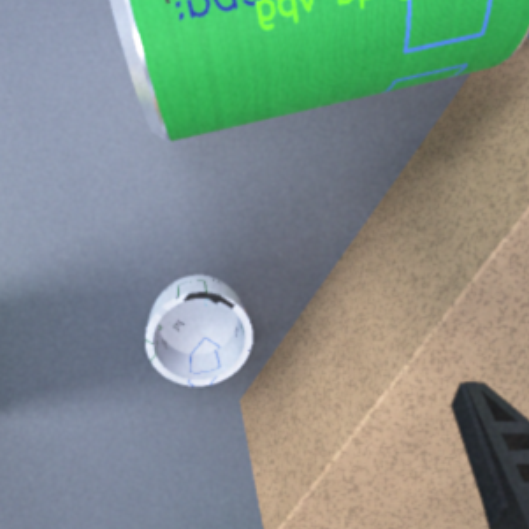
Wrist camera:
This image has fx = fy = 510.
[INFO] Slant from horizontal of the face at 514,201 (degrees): 90 degrees
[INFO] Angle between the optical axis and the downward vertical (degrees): 24 degrees
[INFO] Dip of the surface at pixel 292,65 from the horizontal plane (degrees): 30 degrees
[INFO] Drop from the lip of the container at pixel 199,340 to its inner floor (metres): 0.018 m
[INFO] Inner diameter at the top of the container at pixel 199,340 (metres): 0.038 m
